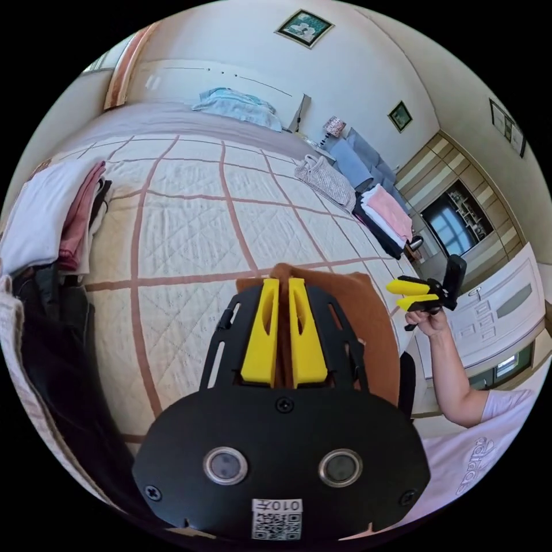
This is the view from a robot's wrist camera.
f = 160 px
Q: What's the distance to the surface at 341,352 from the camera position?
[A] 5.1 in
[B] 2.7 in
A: B
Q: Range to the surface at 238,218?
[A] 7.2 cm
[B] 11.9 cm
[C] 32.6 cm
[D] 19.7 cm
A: C
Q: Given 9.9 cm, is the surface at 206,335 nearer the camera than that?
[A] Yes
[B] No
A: B
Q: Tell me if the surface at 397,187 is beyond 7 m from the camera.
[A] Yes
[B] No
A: B
